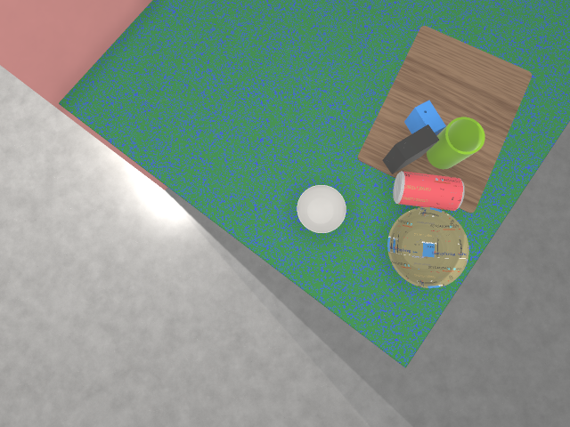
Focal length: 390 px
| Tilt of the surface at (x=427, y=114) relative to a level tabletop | 1 degree |
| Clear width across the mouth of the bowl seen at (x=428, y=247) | 15 centimeters |
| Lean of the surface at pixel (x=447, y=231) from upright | 48 degrees |
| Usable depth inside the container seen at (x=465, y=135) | 10 centimeters |
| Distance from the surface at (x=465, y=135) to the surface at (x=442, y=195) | 14 centimeters |
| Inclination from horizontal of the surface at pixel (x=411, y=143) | 0 degrees |
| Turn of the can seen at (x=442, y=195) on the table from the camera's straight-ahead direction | 83 degrees |
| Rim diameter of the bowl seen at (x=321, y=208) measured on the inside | 10 centimeters |
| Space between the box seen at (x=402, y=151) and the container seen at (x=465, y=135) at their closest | 1 centimeter |
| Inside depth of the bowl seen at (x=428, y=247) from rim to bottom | 3 centimeters |
